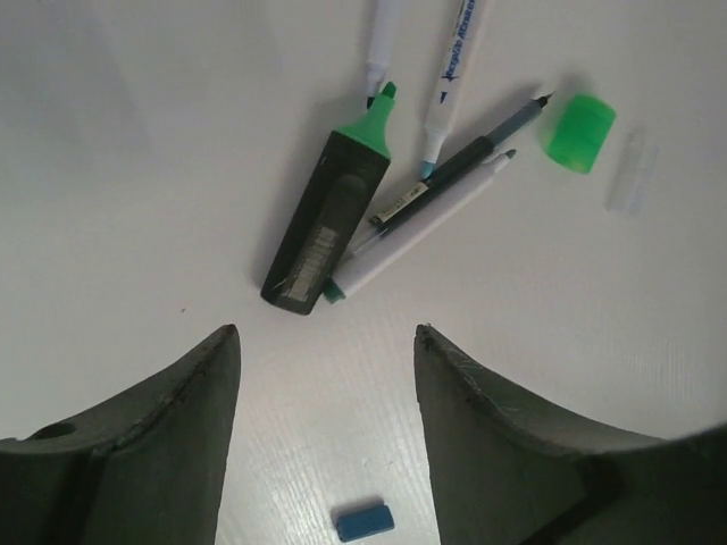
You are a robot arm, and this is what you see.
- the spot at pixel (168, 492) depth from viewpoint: 8.0 centimetres
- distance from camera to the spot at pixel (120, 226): 17.1 centimetres
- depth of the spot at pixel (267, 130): 18.3 centimetres
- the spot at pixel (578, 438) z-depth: 6.4 centimetres
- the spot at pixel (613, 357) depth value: 32.4 centimetres
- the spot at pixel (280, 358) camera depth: 21.7 centimetres
